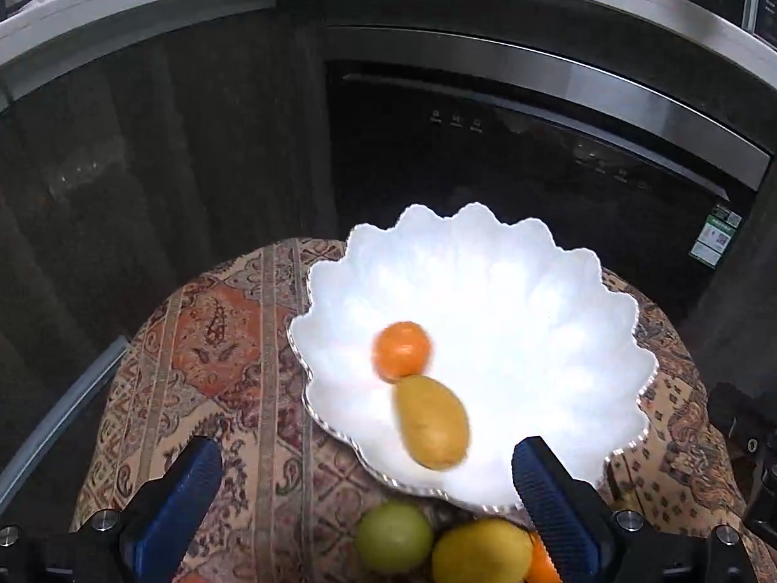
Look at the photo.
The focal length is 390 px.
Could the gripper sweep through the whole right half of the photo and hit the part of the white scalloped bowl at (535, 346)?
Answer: yes
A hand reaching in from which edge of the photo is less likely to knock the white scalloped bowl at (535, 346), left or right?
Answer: left
